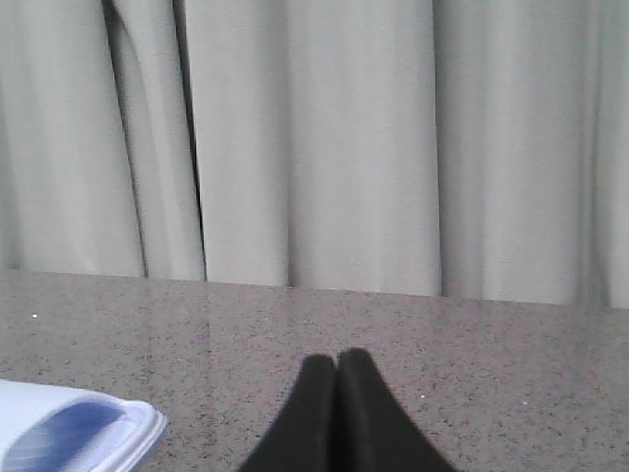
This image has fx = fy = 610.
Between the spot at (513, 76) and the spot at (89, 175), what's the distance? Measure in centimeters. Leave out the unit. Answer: 46.7
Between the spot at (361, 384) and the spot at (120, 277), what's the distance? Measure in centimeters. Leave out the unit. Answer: 67.3
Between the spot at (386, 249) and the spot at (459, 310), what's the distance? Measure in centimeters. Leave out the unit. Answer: 9.8
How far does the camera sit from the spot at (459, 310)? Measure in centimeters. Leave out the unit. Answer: 61.1
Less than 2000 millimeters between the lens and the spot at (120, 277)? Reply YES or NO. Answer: YES
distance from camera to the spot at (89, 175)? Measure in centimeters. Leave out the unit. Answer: 70.6
